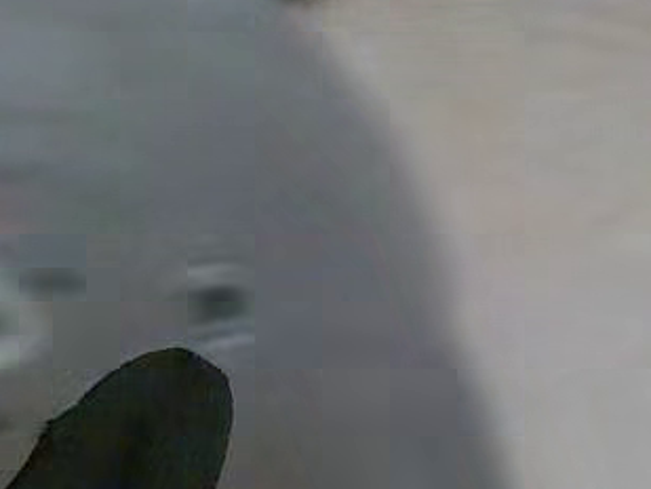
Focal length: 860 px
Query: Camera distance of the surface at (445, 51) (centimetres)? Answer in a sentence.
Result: From the lens, the surface at (445, 51) is about 82.5 cm away.
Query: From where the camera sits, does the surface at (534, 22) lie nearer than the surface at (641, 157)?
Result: No.
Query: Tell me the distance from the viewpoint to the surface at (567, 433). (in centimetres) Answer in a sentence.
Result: The surface at (567, 433) is at a depth of 34.0 cm.
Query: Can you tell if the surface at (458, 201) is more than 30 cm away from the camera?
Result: Yes.
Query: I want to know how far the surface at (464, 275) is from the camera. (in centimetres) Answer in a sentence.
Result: The distance from the camera to the surface at (464, 275) is 46.1 cm.
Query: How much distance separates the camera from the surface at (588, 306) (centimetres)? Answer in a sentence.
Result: The surface at (588, 306) sits 42.3 cm from the camera.
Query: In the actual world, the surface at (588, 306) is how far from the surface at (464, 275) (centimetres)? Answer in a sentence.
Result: Taking depth into account, the surface at (588, 306) and the surface at (464, 275) are 7.0 cm apart.
